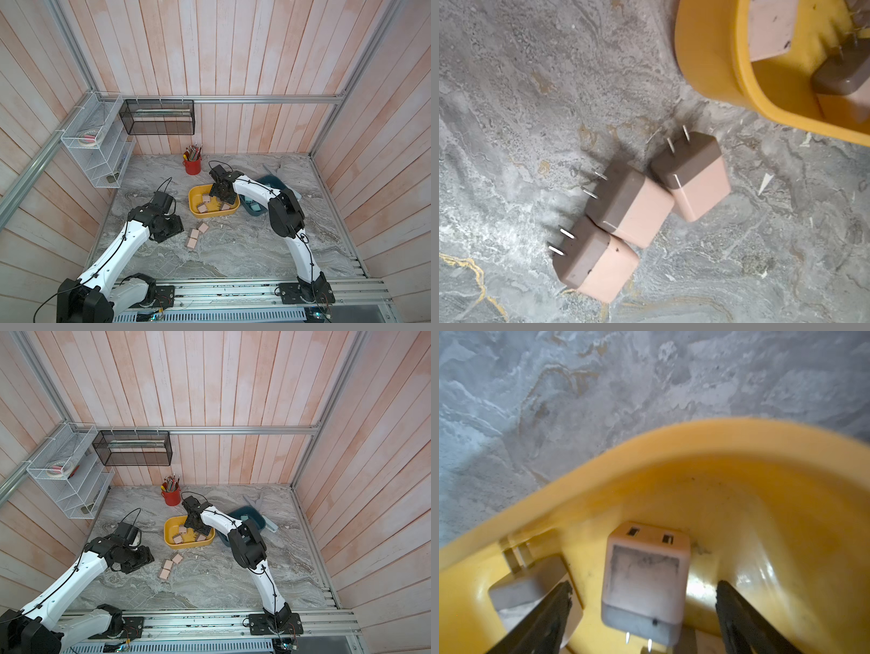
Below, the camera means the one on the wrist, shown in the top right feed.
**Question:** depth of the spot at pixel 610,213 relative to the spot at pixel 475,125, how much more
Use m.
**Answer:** 0.031

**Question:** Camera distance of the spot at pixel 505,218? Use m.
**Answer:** 0.162

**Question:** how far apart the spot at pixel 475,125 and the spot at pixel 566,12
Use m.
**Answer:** 0.078

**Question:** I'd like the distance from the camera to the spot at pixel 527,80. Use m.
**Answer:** 0.154

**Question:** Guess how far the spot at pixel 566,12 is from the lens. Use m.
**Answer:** 0.159

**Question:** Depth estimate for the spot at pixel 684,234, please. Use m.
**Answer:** 0.245

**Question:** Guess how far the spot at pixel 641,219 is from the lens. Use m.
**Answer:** 0.186

